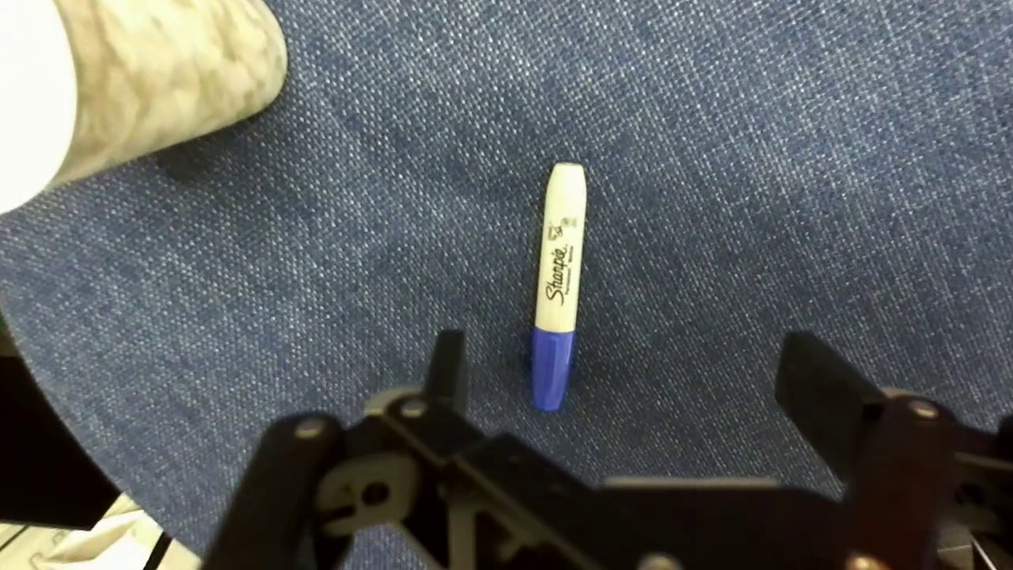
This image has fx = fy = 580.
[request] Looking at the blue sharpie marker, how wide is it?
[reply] The blue sharpie marker: about 21 mm.
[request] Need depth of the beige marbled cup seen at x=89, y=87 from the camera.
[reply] The beige marbled cup seen at x=89, y=87 sits about 154 mm away.
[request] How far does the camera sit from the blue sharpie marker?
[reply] Approximately 294 mm.
